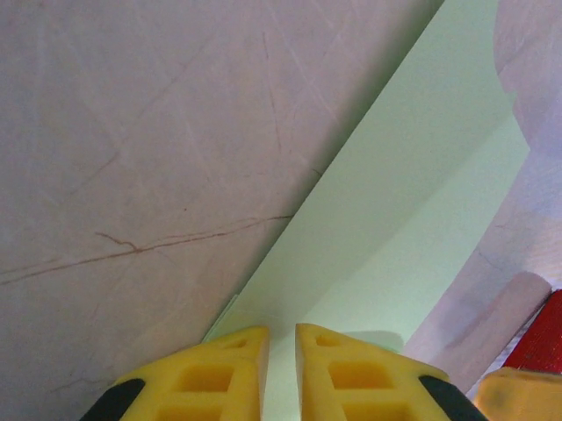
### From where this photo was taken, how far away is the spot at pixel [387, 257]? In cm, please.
The camera is 12 centimetres from the spot at pixel [387, 257].

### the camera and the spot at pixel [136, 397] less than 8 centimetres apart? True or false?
True

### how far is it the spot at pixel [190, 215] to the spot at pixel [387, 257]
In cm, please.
Around 8 centimetres.

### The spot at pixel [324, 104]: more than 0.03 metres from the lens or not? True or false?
True

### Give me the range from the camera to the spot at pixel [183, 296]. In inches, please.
The spot at pixel [183, 296] sits about 3 inches away.

